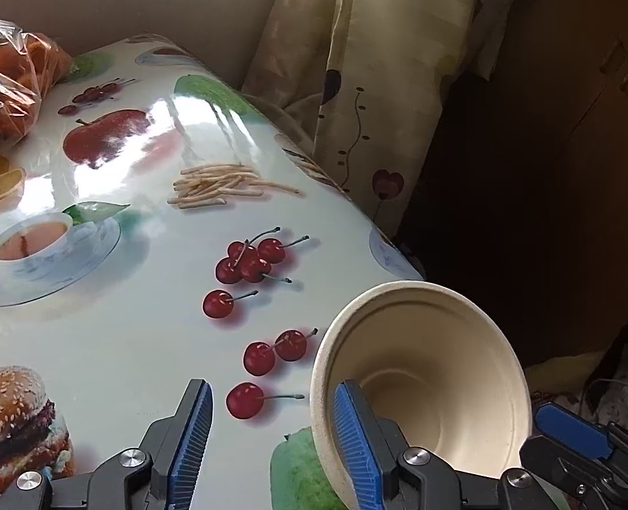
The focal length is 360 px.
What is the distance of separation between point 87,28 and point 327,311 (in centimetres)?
48.5

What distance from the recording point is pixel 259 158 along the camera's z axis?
0.279 metres

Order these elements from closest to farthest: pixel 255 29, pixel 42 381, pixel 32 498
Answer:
pixel 32 498
pixel 42 381
pixel 255 29

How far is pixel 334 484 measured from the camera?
0.379ft

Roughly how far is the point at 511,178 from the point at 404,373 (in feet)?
2.310

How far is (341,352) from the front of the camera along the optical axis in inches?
6.33

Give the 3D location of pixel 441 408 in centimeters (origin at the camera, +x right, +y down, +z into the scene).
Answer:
(8.1, 9.1, 19.4)

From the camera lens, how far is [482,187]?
77.6 cm

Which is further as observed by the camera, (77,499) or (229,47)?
(229,47)

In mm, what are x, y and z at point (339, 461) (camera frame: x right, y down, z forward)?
(12, 80, 123)

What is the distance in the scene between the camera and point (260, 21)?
1.694 feet

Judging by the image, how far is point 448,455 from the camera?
0.573ft

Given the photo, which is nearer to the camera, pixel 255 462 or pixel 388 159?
pixel 255 462

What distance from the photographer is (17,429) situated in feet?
0.364

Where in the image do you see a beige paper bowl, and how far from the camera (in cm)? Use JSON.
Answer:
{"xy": [434, 373], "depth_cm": 20.0}

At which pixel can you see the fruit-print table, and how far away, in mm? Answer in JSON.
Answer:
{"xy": [109, 316], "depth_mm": 168}

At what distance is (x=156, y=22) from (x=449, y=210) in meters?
0.738

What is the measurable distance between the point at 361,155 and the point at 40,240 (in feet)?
1.191

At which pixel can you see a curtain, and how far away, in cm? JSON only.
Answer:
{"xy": [358, 84], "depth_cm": 38.4}

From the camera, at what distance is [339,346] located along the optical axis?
156 millimetres
